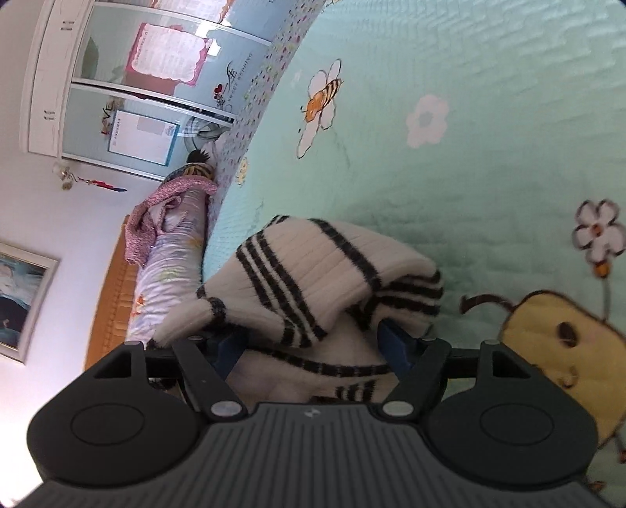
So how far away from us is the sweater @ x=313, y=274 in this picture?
Somewhere near 0.14 metres.
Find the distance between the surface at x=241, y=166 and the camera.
The surface at x=241, y=166 sits about 0.88 metres away.
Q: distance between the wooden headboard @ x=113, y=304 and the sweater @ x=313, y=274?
They're about 1.58 metres apart.
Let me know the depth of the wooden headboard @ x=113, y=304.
Somewhere near 1.28 metres.
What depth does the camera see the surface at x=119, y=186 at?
Around 2.02 metres.
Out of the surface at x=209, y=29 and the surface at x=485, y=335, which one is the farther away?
The surface at x=209, y=29 sits farther back.
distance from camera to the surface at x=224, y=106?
Looks like 2.11 metres.
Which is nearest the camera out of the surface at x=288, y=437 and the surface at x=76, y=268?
The surface at x=288, y=437 is closer to the camera.
